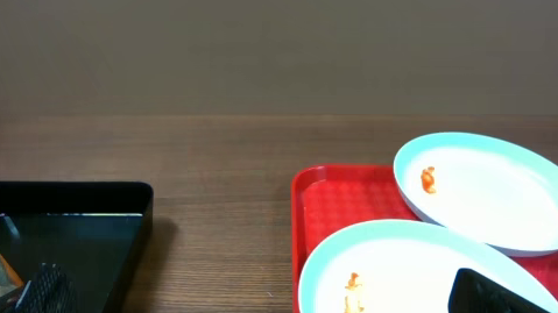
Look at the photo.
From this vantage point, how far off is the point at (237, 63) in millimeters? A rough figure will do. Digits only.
579

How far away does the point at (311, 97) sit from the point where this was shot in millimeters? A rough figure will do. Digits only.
608

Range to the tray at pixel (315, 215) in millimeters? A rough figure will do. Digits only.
389

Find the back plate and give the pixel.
(495, 192)

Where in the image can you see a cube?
no cube in view

